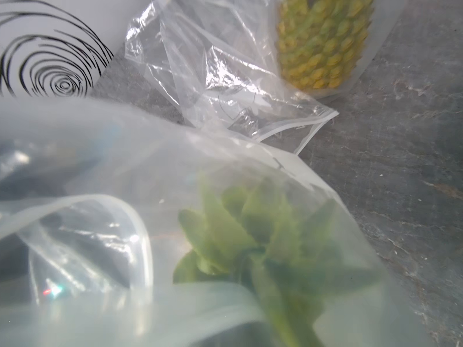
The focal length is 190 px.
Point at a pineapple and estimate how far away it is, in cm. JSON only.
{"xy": [322, 27], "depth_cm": 19.4}
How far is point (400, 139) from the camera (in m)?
0.255
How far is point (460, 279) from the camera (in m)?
0.208
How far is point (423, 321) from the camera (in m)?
0.210
